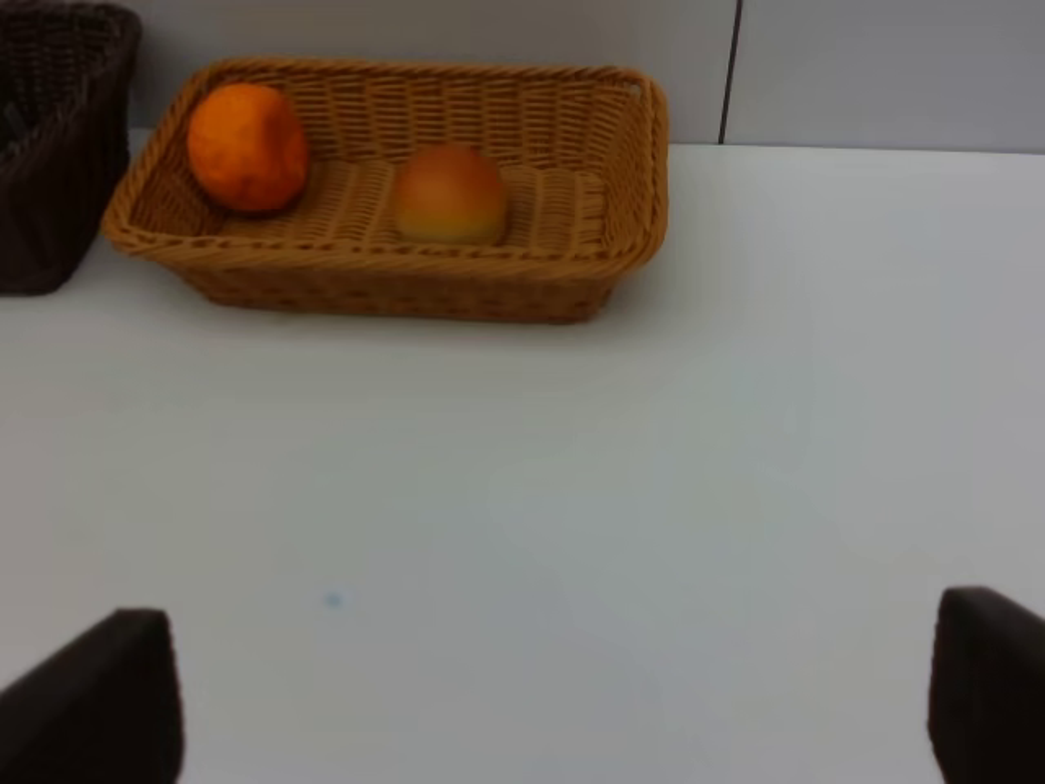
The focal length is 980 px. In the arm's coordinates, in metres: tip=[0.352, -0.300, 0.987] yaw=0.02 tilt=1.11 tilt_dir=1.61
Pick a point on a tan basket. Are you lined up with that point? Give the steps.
Tan basket: pixel (410, 286)
Spot straight below the gripper: below the picture
Offset right in the picture ≈ -0.071 m
Offset up in the picture ≈ 0.325 m
Picture right, in the arm's axes = (cos(yaw), sin(yaw)) = (cos(0.02), sin(0.02)) = (1.000, 0.020)
Picture up, in the arm's axes = (-sin(yaw), cos(yaw)) = (-0.020, 1.000)
Move = offset right × picture right + offset up × picture up = -0.071 × (1.000, 0.020) + 0.325 × (-0.020, 1.000) = (-0.077, 0.324) m
Goal = tip + move = (0.352, -0.300) + (-0.077, 0.324) = (0.275, 0.024) m
Length of the move = √((-0.077)² + 0.324²) = 0.333 m
Lined up (within 0.02 m)? 0.333 ≥ 0.02, so no
